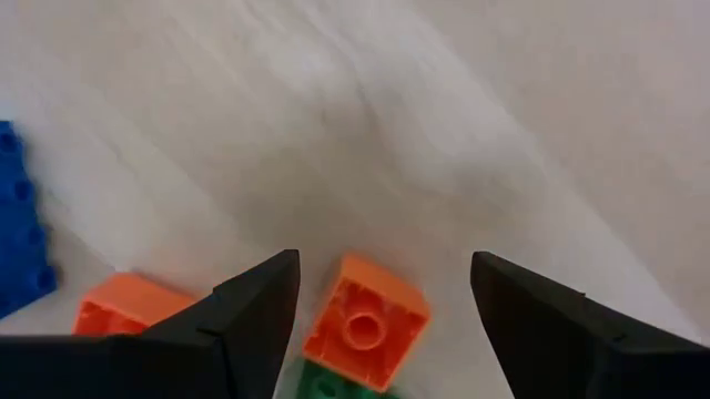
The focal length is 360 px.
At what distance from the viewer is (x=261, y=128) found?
0.122 m

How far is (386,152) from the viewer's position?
123 millimetres

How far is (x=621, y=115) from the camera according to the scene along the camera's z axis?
121 mm

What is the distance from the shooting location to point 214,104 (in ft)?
0.395

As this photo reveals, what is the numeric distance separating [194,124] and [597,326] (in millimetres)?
124

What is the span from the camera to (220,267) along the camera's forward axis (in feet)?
0.432

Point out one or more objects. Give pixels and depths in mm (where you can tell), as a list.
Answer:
- green block (334, 387)
- blue block (20, 234): 120 mm
- small orange block (365, 323): 122 mm

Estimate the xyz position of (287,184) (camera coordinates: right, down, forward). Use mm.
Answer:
(-25, -6, 126)

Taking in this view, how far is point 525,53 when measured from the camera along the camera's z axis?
117 mm

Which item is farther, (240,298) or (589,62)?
(589,62)

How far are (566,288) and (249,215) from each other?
99mm

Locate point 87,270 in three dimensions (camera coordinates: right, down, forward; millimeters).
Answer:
(-101, 26, 132)

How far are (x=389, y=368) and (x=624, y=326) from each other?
78 millimetres

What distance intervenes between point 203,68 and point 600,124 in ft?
0.445

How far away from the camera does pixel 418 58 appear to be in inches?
4.62

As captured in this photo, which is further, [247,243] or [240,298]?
[247,243]

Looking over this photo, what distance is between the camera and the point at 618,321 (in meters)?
0.065
